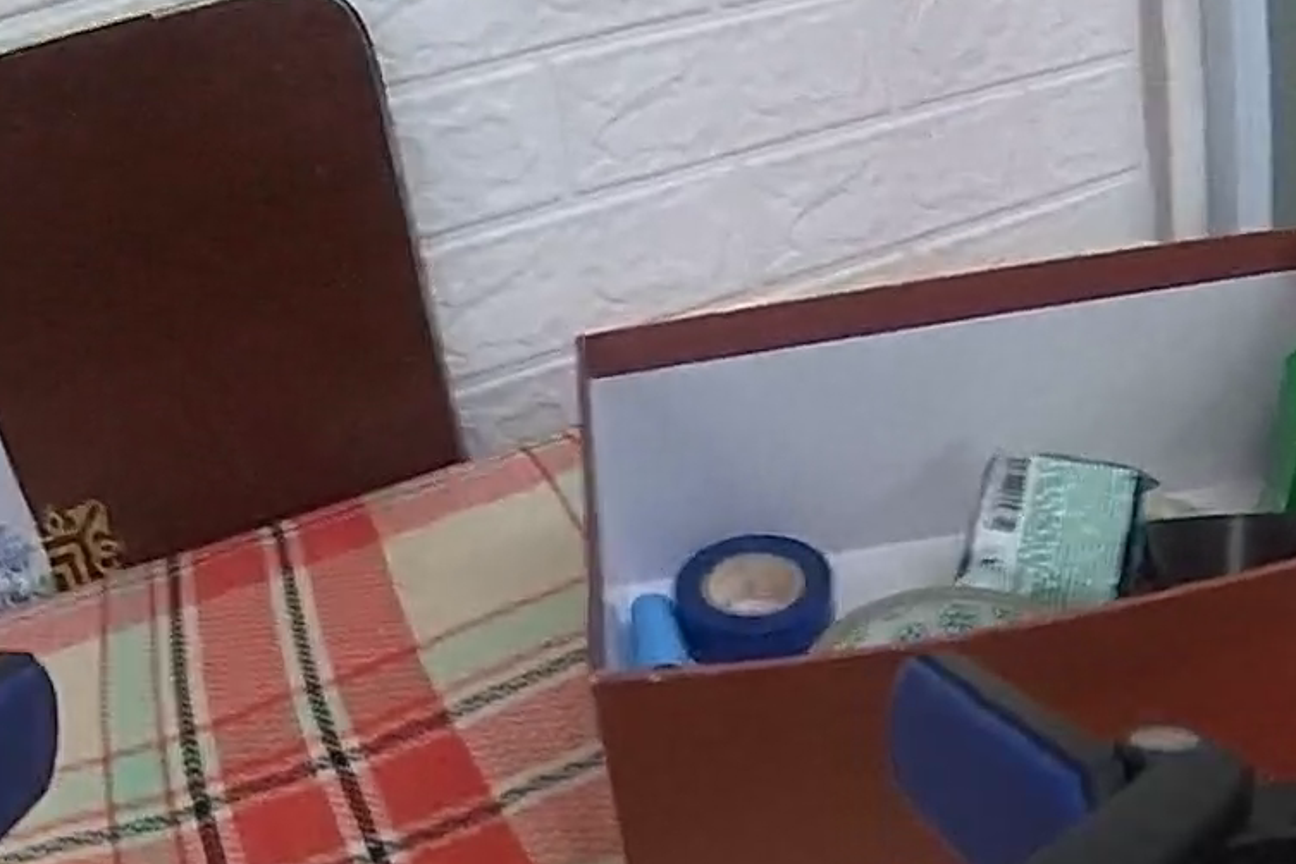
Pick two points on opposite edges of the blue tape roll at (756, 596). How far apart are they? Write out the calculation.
Real span ≈ 5.4 cm
Opposite edges: (676, 605), (831, 588)
Apparent span = √((831 - 676)² + (605 - 588)²) = 156 px
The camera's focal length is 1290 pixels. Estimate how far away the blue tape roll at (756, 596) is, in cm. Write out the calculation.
Depth = focal length × real span / apparent span = 1290 × 5.4 / 156 = 44.7 cm
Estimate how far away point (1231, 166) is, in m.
0.712
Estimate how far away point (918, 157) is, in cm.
68.1
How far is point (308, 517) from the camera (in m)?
0.575
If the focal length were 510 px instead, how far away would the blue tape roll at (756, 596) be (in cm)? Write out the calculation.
Depth = focal length × real span / apparent span = 510 × 5.4 / 156 = 17.7 cm
